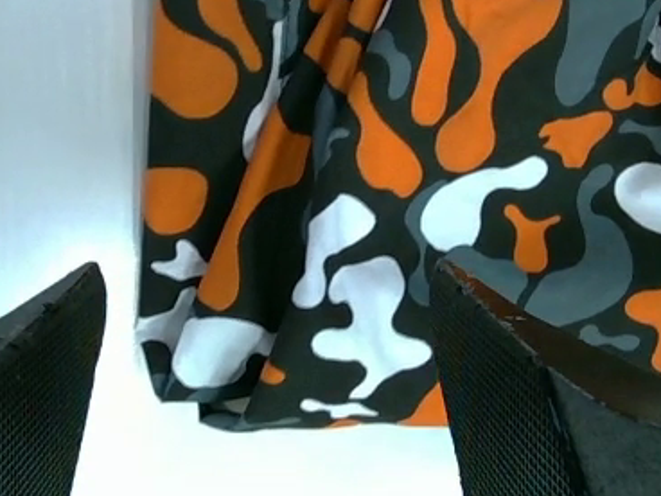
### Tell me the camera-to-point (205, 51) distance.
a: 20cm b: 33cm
a

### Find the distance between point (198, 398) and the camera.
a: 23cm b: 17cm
a

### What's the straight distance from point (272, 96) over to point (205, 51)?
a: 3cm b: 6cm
a

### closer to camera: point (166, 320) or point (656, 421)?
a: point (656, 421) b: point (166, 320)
a

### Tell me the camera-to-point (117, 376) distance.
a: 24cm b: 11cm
a

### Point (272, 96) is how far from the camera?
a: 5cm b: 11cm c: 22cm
c

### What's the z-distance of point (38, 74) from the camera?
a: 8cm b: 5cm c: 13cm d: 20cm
d

